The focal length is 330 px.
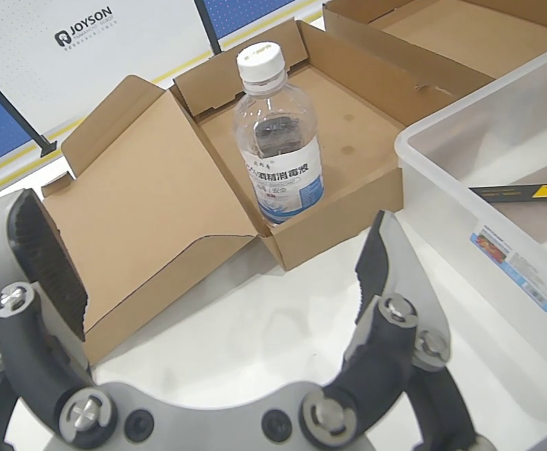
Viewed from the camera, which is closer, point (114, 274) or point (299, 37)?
point (114, 274)

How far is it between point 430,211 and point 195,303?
0.22 metres

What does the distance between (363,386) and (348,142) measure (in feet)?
1.17

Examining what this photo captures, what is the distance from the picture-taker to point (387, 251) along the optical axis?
0.361 feet

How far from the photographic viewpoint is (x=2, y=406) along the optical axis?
0.07 m

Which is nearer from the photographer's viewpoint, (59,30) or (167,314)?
(167,314)

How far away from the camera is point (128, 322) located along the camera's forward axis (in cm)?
27.7

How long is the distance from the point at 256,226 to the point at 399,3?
0.49 m

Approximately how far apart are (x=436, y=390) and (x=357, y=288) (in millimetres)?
220

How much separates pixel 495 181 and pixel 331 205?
16.9 centimetres

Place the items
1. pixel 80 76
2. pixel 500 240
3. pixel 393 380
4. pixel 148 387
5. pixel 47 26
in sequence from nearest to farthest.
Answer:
pixel 393 380 < pixel 500 240 < pixel 148 387 < pixel 47 26 < pixel 80 76

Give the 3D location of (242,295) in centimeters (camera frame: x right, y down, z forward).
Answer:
(-2.9, 6.6, 31.8)

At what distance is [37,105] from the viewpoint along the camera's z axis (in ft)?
6.50

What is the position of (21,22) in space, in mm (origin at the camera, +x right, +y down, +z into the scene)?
(-1529, -1247, 1622)

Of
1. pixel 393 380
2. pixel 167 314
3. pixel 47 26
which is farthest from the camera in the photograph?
pixel 47 26

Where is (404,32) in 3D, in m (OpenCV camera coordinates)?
(0.198, -0.290, 0.504)

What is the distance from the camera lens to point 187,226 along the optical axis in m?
0.31

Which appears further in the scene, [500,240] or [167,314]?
[167,314]

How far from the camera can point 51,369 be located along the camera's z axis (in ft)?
0.22

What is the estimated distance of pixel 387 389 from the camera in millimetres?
77

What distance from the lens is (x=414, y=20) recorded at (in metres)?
0.51

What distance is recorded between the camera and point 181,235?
306 mm

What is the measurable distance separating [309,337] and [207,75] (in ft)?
1.23
